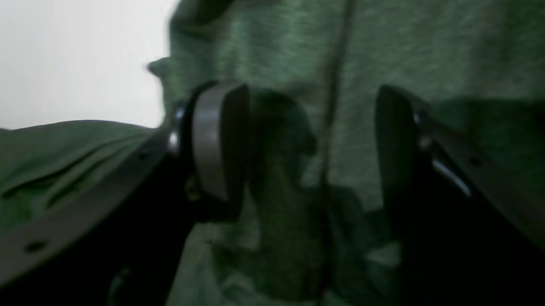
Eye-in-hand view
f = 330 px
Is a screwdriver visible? No
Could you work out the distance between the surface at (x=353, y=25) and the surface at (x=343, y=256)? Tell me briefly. About 8.5 cm.
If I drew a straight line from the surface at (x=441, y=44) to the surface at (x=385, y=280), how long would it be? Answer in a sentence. I'd say 8.4 cm.
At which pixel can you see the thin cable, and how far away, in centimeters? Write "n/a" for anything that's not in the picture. n/a
